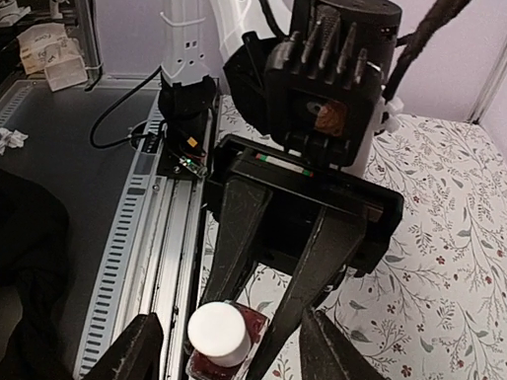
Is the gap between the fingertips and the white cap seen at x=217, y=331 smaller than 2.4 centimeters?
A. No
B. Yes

B. Yes

